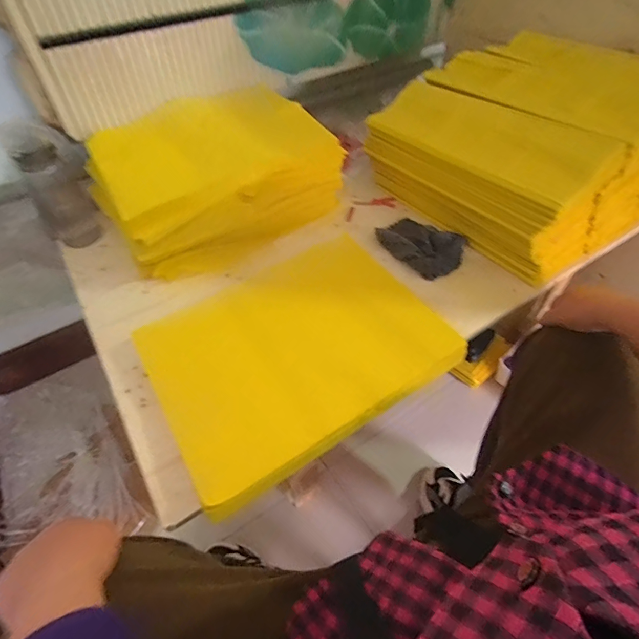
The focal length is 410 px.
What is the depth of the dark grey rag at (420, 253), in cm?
66.5
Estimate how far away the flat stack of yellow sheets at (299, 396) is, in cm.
52.3
